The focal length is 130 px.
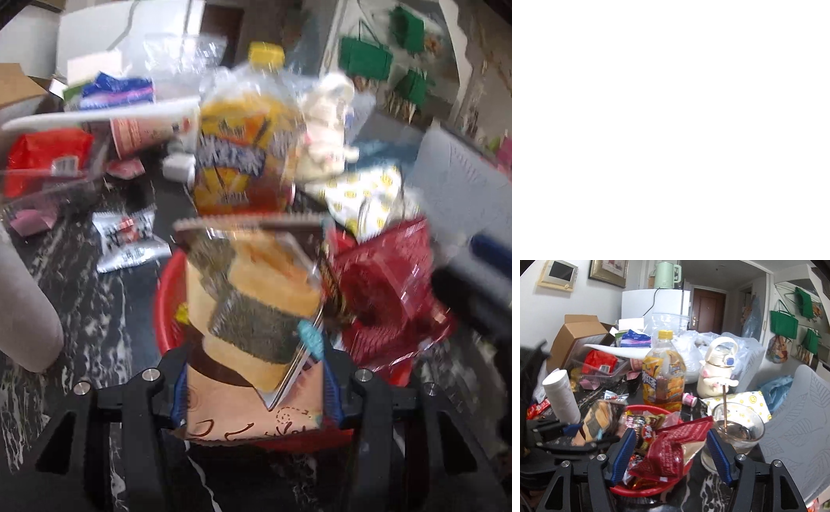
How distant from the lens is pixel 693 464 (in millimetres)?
217

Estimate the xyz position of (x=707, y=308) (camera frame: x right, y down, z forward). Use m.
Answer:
(0.909, -2.176, 3.229)

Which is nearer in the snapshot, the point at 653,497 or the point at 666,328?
the point at 653,497

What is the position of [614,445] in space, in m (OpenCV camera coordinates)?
(-0.047, 0.046, 0.089)

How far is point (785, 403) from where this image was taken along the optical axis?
1.272 ft

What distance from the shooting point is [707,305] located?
3188 millimetres

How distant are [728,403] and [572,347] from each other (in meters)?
0.496

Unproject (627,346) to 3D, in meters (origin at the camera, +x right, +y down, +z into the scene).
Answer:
(-0.203, -0.172, 0.533)

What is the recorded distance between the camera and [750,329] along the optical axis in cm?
167.2

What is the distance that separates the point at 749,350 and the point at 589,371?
609 millimetres

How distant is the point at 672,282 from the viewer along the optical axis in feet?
2.572

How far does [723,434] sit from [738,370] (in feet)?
1.332

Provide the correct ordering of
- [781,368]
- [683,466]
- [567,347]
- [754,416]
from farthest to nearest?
1. [781,368]
2. [567,347]
3. [754,416]
4. [683,466]

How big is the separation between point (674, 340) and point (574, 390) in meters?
0.393

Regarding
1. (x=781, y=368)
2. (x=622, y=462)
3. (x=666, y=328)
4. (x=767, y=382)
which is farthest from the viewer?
(x=781, y=368)

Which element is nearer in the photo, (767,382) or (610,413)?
(610,413)

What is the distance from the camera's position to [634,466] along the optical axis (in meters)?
0.143

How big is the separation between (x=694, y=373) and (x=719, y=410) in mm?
232

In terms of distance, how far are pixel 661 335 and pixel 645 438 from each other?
0.644 feet

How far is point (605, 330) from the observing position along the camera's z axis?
1.713ft

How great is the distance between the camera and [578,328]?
363mm

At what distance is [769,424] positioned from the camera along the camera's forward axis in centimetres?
42.9

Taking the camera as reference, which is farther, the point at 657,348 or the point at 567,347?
the point at 567,347
